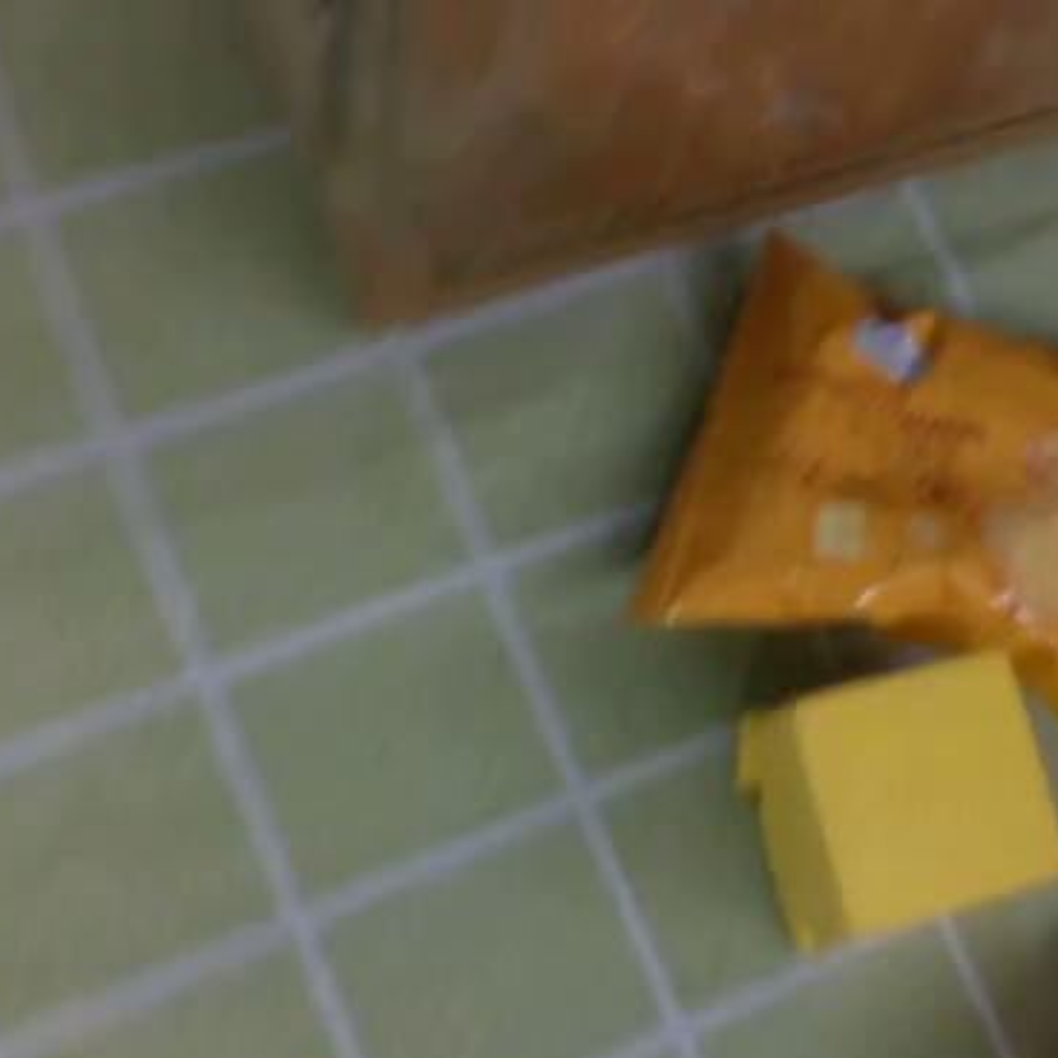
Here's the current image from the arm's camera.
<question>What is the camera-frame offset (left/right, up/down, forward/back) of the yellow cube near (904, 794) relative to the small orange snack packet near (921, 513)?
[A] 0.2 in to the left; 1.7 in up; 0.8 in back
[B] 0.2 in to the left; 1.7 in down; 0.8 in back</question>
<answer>B</answer>
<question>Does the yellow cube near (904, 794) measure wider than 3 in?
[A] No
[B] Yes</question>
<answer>A</answer>
